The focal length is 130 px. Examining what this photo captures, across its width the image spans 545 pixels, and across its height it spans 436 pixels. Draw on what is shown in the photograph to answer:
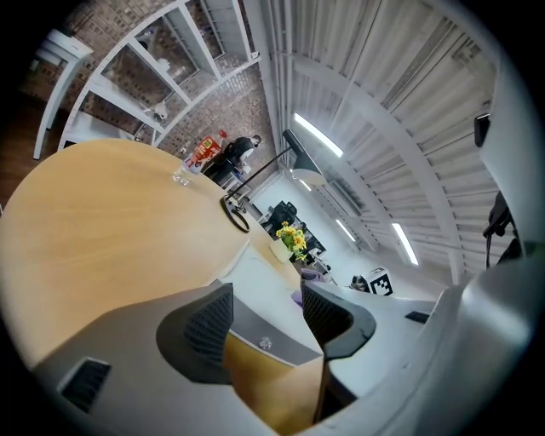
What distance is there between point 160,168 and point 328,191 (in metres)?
4.523

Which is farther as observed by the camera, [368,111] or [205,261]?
[368,111]

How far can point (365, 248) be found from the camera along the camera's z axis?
14.637 ft

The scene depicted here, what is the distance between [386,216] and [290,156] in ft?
12.013

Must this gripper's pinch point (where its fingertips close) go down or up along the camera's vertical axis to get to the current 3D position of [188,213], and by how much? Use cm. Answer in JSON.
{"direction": "up", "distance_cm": 6.1}

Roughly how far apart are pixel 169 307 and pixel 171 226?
0.235 metres

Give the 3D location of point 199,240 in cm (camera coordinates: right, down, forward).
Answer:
(-16.8, 5.6, 27.1)

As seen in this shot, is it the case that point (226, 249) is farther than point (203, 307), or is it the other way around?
point (226, 249)

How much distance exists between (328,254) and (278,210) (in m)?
3.667

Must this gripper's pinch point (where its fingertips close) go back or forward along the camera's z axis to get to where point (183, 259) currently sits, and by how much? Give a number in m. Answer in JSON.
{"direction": "forward", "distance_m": 0.084}

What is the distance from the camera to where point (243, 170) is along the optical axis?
10.431 ft

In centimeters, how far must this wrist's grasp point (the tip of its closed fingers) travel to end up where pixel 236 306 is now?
8.6

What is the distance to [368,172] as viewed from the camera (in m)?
2.459

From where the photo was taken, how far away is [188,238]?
244 mm

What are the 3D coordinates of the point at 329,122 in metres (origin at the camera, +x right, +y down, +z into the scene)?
(1.200, -1.978, 2.220)

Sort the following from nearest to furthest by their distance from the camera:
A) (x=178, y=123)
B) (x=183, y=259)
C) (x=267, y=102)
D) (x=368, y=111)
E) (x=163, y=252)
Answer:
1. (x=163, y=252)
2. (x=183, y=259)
3. (x=368, y=111)
4. (x=178, y=123)
5. (x=267, y=102)

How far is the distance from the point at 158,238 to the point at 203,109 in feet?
8.264

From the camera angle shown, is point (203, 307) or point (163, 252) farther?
point (163, 252)

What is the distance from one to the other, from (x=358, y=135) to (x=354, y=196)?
197.8 centimetres

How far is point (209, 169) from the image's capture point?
99.27 inches

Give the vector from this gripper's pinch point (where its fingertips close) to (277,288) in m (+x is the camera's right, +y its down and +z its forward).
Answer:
(0.001, 0.088, 0.123)

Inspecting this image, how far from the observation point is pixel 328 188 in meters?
4.025

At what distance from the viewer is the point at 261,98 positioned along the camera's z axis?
2.208 meters

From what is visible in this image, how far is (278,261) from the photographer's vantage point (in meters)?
0.618

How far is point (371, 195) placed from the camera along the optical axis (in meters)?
2.750

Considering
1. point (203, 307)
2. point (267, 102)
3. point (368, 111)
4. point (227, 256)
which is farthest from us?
point (267, 102)

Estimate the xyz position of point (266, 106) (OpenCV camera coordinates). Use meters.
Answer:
(-0.139, -2.627, 2.539)
